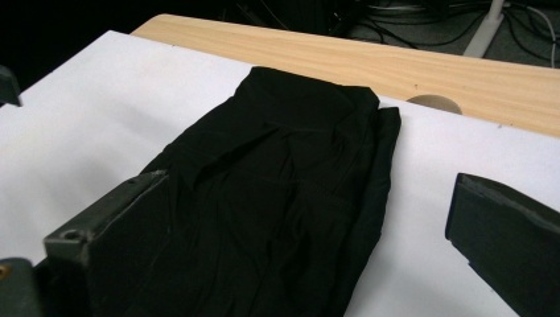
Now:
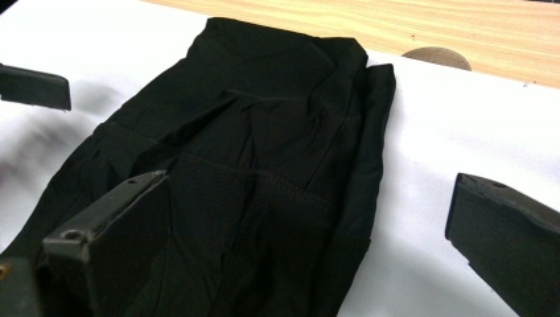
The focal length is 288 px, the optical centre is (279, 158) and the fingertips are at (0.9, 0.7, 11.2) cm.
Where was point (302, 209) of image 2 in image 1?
[331, 207]
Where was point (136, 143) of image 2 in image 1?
[200, 159]
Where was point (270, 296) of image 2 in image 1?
[307, 268]
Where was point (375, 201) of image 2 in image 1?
[384, 207]
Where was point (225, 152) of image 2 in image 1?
[269, 168]
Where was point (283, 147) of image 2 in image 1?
[315, 164]
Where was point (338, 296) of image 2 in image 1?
[357, 270]
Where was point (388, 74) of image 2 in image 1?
[395, 115]
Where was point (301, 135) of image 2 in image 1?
[329, 156]
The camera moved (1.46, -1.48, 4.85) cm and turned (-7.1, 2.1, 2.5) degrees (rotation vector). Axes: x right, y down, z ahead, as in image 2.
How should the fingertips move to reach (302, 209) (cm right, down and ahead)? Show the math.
Match in image 1: (331, 207)
Lens distortion: small
With the camera's turn undone = (331, 207) rotated by (7.1, -2.1, -2.5) degrees = (321, 169)
Shift in y = 169 - 209 = -40 px
Pixels from centre = 169 - 158 = 11 px
Depth = (focal length × move down - pixels from centre × move ahead) / shift = (288 × (-1.48) - 11 × 4.85) / (-40) = (-426.24 - 53.35) / (-40) = -479.59 / (-40) = 12.0 cm
Right of the camera = (x - centre x) × depth / focal length = (302 - 279) × 12.0 / 288 = 1.0 cm
Down from the camera = (y - centre y) × depth / focal length = (209 - 158) × 12.0 / 288 = 2.1 cm
Offset = (right, down, depth) - fingertips = (1.0, 2.1, 12.0) - (0.9, 0.7, 11.2) = (0.1, 1.4, 0.8) cm
Would closing now pinch that exact spot? maybe
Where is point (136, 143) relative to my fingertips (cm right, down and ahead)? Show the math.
Match in image 1: (200, 159)
Lens distortion: small
With the camera's turn undone = (200, 159) rotated by (7.1, -2.1, -2.5) degrees = (187, 127)
Shift in x = 187 - 136 = 51 px
Pixels from centre = 187 - 279 = -92 px
Depth = (focal length × move right - pixels from centre × move ahead) / shift = (288 × 1.46 - (-92) × 4.85) / 51 = (420.48 - (-446.2)) / 51 = 866.68 / 51 = 17.0 cm
Right of the camera = (x - centre x) × depth / focal length = (136 - 279) × 17.0 / 288 = -8.4 cm
Down from the camera = (y - centre y) × depth / focal length = (143 - 158) × 17.0 / 288 = -0.9 cm
Offset = (right, down, depth) - fingertips = (-8.4, -0.9, 17.0) - (0.9, 0.7, 11.2) = (-9.3, -1.6, 5.8) cm
Would closing now pinch that exact spot? no
